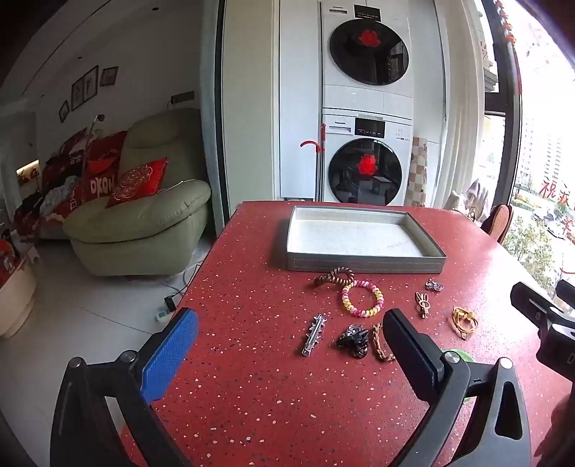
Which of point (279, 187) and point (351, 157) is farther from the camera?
point (279, 187)

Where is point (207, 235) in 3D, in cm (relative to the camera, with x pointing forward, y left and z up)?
(137.0, 53.4, 6.7)

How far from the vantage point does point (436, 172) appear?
1402 mm

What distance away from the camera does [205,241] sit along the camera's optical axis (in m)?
1.368

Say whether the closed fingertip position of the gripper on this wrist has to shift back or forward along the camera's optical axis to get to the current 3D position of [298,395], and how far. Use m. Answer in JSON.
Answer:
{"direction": "forward", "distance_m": 0.056}

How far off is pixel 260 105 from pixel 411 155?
104.9 centimetres

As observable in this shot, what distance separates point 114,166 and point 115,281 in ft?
3.507

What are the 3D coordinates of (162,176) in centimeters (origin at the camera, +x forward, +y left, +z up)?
(124.8, 84.1, 45.7)

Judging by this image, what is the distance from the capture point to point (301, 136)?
1.272m

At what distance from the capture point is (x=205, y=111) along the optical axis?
955mm

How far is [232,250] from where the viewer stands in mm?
430

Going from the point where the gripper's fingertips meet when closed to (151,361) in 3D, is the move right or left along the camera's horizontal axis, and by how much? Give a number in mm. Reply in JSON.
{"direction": "left", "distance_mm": 52}

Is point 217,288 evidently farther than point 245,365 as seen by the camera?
Yes

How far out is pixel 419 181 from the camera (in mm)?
1344

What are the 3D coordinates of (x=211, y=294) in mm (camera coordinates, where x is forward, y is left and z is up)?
(321, 120, -75)

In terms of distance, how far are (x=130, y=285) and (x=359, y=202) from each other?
5.220ft

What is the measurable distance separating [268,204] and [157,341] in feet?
1.918

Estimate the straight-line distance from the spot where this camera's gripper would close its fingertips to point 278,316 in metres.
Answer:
0.164

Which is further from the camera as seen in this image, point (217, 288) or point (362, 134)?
point (362, 134)

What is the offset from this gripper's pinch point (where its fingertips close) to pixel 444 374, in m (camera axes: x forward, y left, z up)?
(-0.075, -0.056, -0.012)

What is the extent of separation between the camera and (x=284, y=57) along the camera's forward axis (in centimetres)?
100.0

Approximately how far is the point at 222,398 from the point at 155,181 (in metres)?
1.364

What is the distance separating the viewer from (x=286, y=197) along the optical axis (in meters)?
1.512

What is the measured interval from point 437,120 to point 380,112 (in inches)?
22.33

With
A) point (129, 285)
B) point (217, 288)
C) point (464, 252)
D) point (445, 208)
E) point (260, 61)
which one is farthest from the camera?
point (129, 285)

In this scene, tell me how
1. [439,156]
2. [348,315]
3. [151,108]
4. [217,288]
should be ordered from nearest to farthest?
[348,315] → [217,288] → [439,156] → [151,108]

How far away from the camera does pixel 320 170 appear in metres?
1.155
